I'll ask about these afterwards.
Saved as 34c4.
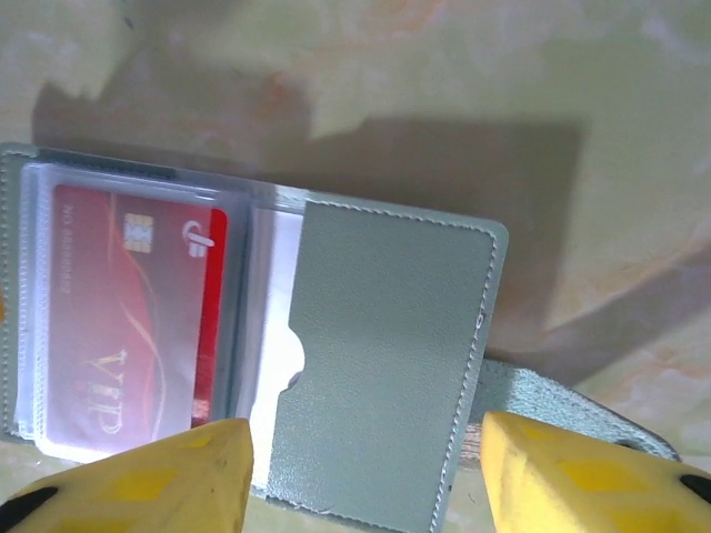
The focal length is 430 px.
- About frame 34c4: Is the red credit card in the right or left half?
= left
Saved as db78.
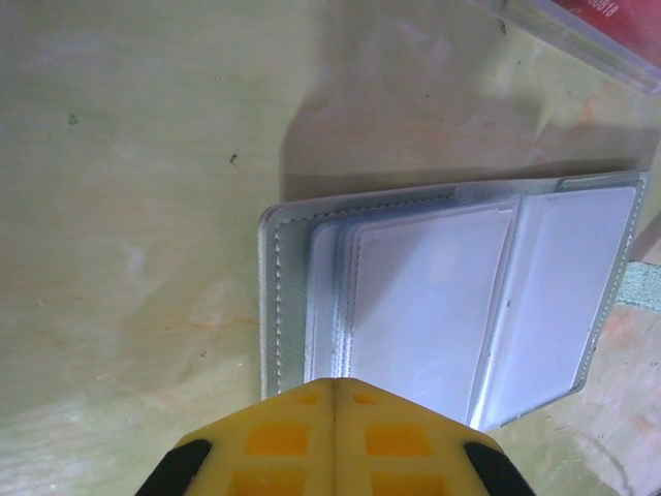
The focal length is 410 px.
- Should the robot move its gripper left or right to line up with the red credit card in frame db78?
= right
